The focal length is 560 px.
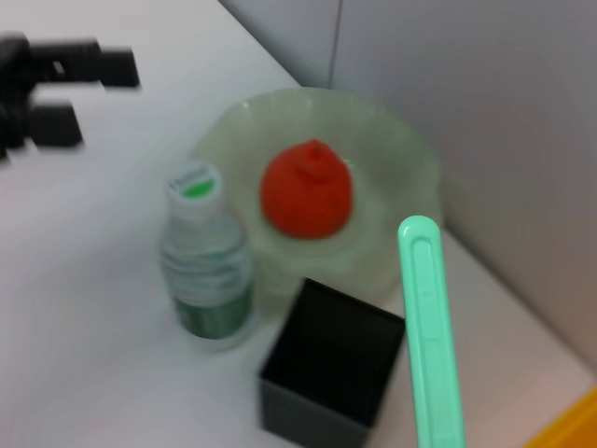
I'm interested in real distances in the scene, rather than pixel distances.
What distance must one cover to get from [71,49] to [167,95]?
10.48 inches

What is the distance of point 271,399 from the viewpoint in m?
0.343

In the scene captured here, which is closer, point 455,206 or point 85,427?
point 85,427

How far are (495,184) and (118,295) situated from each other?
1.053 feet

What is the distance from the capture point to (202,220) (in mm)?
318

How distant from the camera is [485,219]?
1.616 ft

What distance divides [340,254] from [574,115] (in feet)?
0.687

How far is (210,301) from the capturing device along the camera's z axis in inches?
14.46

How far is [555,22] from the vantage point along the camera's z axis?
0.350 m

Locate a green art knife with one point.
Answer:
[430, 336]

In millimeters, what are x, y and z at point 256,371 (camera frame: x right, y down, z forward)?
(-37, 112, 433)

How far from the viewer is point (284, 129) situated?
52.6 centimetres

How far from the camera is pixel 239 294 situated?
37.2 centimetres

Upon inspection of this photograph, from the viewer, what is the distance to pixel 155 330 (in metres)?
0.448

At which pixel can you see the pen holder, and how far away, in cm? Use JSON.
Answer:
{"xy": [331, 369], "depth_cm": 33.1}

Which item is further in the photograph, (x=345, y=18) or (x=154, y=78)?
(x=154, y=78)

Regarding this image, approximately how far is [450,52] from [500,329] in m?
0.223

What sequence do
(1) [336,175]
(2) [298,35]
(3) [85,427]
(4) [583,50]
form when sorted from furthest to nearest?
(2) [298,35] → (1) [336,175] → (3) [85,427] → (4) [583,50]

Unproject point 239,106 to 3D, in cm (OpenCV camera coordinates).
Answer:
(-5.9, -10.7, 51.2)
